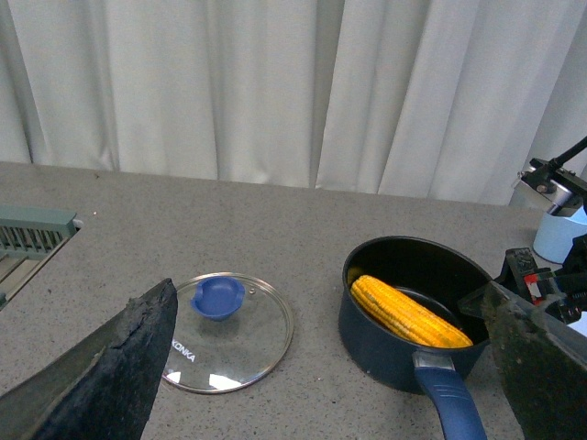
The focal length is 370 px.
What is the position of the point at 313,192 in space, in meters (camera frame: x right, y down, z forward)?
(0.040, -0.068, 0.725)

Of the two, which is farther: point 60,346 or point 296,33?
point 296,33

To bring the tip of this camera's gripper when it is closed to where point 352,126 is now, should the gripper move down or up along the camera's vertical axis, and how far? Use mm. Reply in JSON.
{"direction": "up", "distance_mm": 196}

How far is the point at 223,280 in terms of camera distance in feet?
1.380

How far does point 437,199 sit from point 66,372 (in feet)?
2.471

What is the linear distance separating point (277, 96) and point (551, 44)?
17.35 inches

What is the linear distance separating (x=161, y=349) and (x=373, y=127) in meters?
0.641

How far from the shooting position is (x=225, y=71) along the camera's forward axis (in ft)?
2.067

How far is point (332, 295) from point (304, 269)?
0.063 meters

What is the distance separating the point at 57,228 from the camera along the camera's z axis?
0.592 meters

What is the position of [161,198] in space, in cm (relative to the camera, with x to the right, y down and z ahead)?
(-24.0, -5.1, 66.8)

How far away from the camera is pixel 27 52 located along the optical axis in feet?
2.034

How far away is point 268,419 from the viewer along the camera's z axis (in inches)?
13.62

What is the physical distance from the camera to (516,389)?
0.084 meters

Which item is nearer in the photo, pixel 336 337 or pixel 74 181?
pixel 336 337

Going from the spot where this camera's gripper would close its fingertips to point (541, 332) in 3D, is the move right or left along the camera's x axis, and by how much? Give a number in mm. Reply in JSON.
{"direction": "right", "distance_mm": 42}

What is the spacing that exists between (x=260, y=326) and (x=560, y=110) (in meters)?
0.645

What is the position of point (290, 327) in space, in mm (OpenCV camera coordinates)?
(-3, 121, 435)

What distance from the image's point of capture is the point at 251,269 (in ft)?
1.714

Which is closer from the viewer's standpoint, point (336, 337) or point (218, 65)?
point (336, 337)

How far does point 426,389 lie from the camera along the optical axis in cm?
29.3

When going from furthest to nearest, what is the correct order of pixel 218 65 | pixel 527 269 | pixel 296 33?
pixel 218 65 > pixel 296 33 > pixel 527 269

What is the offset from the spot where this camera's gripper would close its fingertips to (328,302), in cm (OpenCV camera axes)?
(3.6, 8.2, 37.7)

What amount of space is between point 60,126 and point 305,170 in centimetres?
47.9

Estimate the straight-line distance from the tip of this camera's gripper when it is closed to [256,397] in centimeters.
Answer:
30.7

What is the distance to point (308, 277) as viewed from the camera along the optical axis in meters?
0.517

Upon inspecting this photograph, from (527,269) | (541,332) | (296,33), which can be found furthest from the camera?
(296,33)
